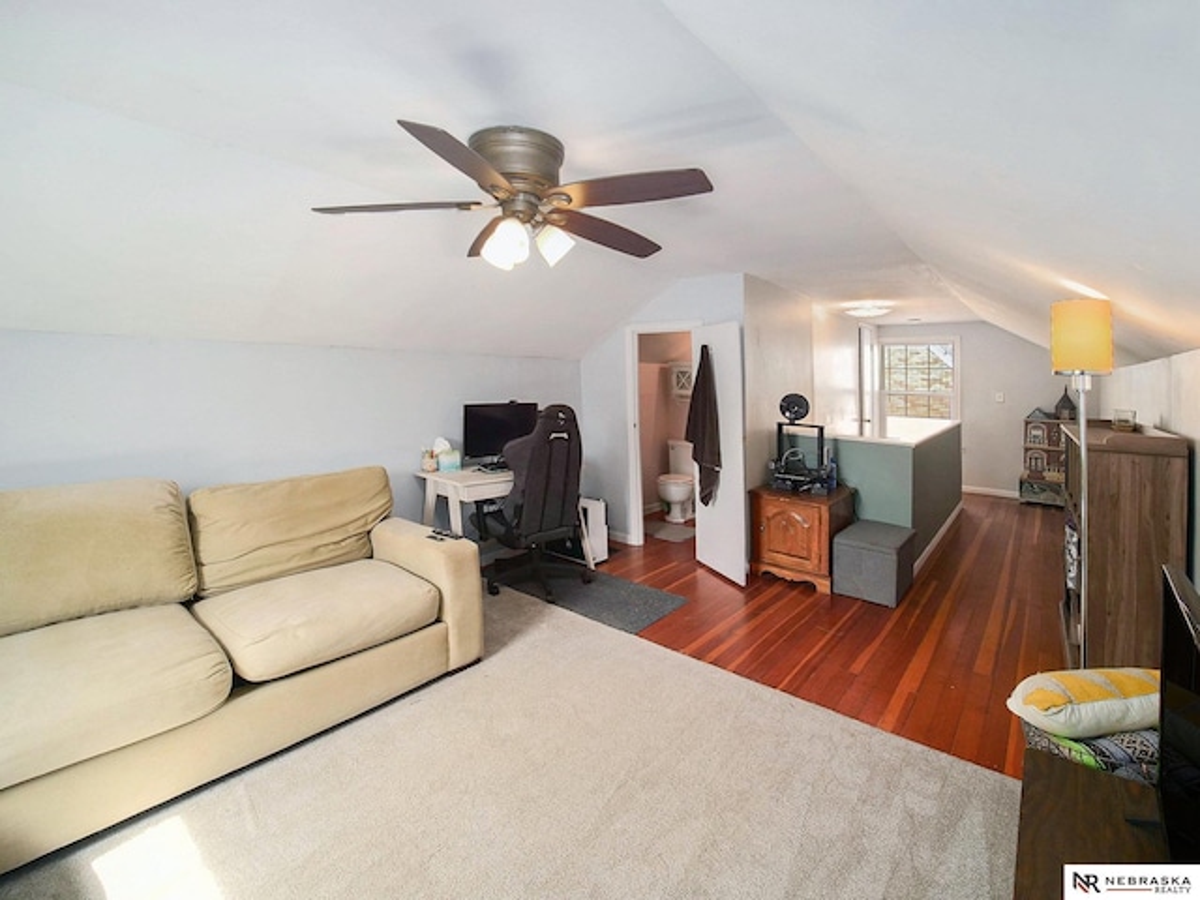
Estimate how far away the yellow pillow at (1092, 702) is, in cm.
138.4
